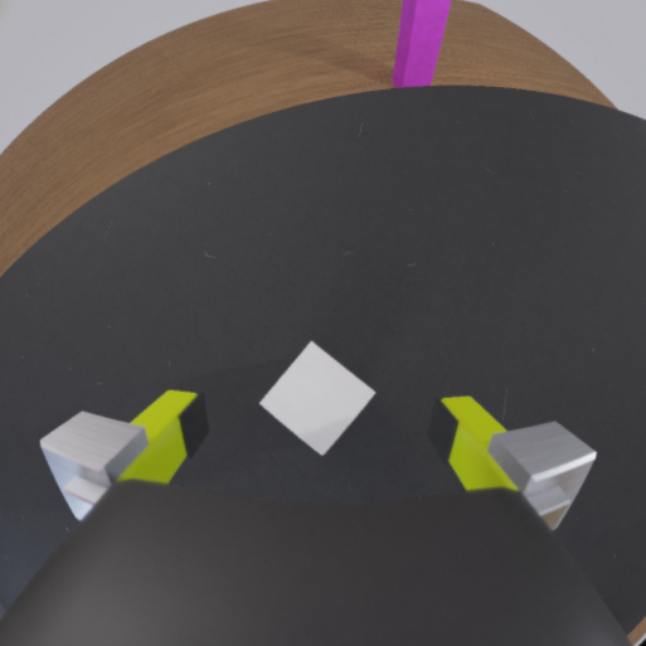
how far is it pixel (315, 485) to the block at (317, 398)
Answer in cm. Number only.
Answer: 5.8
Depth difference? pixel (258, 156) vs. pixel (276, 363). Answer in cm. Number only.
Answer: 3.1
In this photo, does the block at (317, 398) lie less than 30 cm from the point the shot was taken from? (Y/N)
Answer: Y.
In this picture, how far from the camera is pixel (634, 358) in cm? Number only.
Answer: 13.2
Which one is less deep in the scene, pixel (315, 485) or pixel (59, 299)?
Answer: pixel (315, 485)
